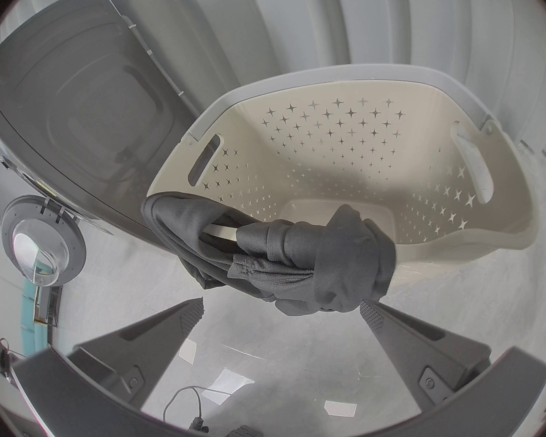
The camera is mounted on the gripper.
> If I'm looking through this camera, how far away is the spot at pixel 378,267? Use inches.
About 3.6 in.
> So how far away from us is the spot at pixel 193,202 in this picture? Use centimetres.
14.4 cm.
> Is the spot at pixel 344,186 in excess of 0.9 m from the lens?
no
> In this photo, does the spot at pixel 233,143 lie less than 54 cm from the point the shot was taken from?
yes
